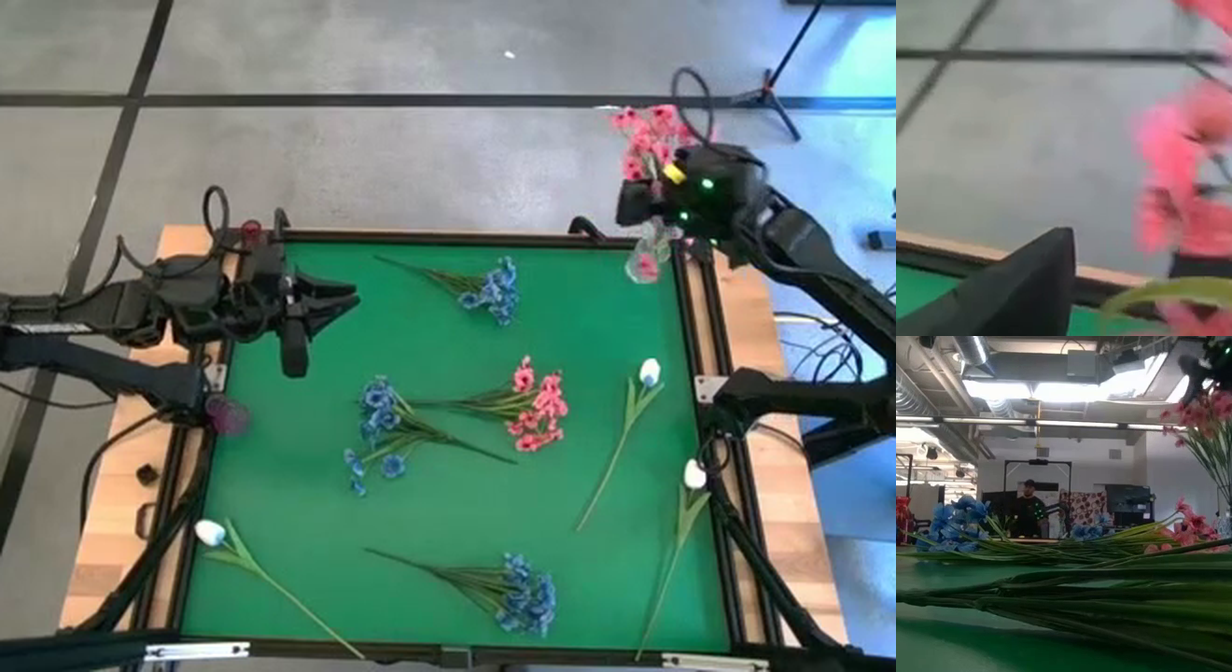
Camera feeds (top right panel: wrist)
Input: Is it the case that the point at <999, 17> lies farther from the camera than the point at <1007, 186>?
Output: yes
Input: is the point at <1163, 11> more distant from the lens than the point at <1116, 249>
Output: yes
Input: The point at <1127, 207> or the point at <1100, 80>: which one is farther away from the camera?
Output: It would be the point at <1100, 80>.
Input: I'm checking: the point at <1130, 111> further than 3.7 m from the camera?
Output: no
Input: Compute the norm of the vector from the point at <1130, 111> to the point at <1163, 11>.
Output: It comes to 0.57 m.
